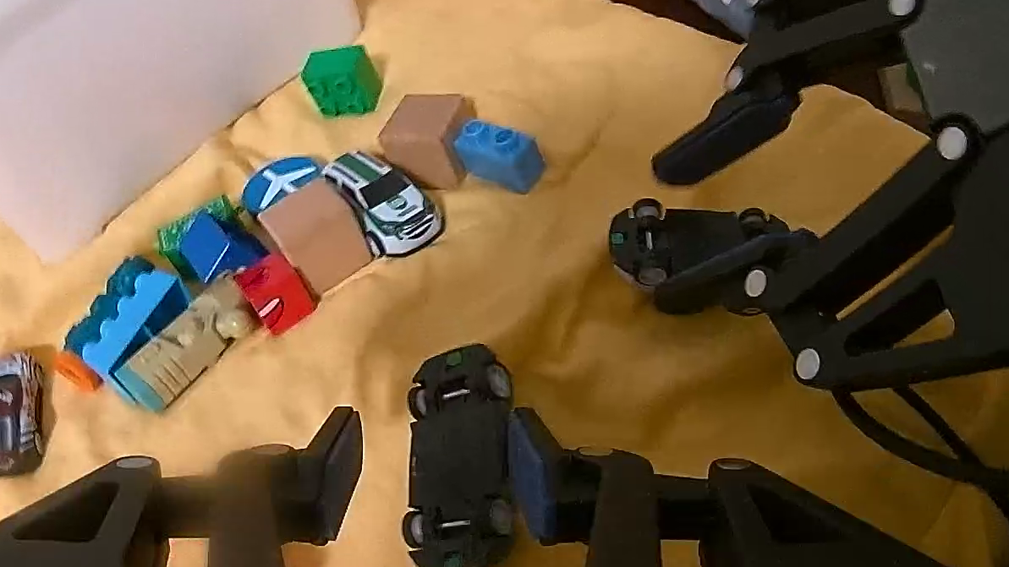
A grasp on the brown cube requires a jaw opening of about 2.8 centimeters.
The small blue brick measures 2.2 centimeters across.
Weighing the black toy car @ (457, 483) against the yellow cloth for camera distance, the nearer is the black toy car.
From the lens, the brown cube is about 21.5 centimeters away.
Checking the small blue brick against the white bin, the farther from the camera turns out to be the white bin.
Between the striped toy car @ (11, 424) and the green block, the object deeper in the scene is the green block.
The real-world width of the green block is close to 3.7 centimeters.
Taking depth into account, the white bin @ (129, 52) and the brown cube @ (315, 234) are 14.8 centimeters apart.
